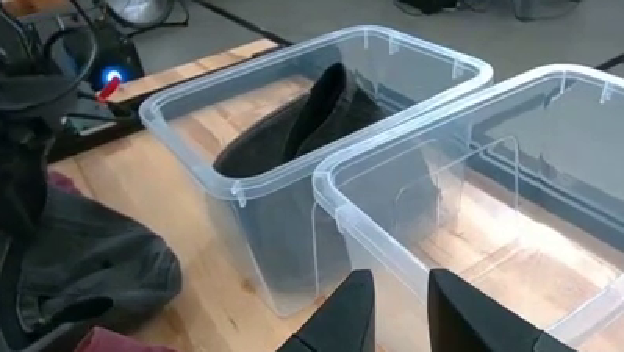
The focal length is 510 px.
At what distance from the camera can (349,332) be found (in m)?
0.074

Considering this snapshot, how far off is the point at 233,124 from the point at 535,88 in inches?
17.05

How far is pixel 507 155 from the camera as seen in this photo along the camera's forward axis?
0.438 meters

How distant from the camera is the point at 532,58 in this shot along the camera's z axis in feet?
9.016

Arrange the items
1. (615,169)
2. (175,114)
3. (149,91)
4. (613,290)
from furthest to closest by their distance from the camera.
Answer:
(149,91)
(175,114)
(615,169)
(613,290)

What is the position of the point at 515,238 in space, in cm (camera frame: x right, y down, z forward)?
(18.9, 5.8, 45.5)

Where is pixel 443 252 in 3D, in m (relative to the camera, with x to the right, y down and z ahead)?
(0.120, 0.070, 0.453)

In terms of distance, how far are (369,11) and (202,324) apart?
3.568 metres

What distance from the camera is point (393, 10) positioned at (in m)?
3.679

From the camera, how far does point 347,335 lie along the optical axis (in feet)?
0.239

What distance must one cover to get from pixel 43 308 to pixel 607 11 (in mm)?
3663

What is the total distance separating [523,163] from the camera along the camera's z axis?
1.499ft

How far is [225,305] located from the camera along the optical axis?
1.450 ft

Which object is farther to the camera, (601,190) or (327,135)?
(327,135)

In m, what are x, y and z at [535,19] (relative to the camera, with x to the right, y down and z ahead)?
(1.438, -1.002, 3.203)

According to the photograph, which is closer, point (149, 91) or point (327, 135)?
point (327, 135)

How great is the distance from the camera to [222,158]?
1.501ft

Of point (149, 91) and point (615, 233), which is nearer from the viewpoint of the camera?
point (615, 233)

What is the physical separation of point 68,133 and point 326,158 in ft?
1.605

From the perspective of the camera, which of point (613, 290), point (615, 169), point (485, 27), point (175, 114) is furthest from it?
point (485, 27)

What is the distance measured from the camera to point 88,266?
1.611ft

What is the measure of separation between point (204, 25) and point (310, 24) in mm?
819

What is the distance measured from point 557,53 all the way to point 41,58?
277.5 cm
